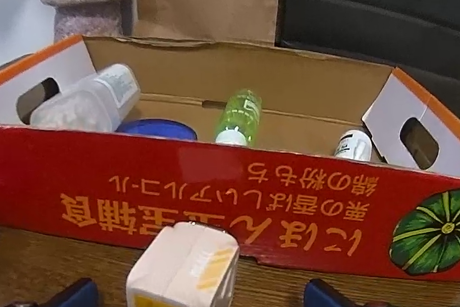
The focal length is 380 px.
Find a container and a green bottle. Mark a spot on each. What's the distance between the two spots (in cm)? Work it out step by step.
Container: pixel (98, 103), depth ~ 26.4 cm
Green bottle: pixel (237, 128), depth ~ 28.4 cm
Gap in the image plane ~ 10.4 cm
Depth gap = 28.4 - 26.4 = 2.0 cm
Distance = sqrt(gap in the image plane**2 + depth gap**2) = sqrt(10.4**2 + 2.0**2) = 10.6 cm
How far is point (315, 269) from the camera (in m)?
0.19
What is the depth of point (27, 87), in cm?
26.7
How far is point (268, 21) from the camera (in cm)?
45.2
